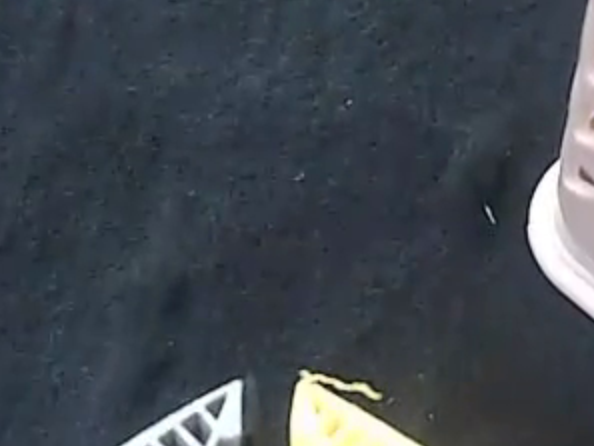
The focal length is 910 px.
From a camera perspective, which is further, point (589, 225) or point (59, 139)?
point (59, 139)

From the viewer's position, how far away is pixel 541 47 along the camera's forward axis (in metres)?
0.200

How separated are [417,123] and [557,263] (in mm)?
43

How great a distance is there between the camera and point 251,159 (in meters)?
0.198

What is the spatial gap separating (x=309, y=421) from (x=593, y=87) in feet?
0.206

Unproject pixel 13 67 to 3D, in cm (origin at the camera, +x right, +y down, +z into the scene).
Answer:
(-6.8, -3.7, 21.8)

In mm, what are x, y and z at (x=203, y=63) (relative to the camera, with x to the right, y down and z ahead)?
(-22, -37, 211)

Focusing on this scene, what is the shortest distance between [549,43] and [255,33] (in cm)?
6.6

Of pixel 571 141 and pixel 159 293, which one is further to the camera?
pixel 159 293

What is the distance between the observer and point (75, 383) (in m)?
0.182

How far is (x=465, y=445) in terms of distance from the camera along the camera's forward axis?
0.167 m

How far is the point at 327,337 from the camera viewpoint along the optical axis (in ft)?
0.587

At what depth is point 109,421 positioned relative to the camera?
6.99 inches

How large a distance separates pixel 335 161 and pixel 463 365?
0.052 metres

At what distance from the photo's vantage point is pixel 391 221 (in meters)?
0.188

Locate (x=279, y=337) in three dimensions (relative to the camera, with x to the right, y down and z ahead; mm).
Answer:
(-4, 23, 180)

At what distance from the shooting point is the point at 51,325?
0.617ft

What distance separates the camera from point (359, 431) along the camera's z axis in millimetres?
128

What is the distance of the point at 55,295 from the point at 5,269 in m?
0.014
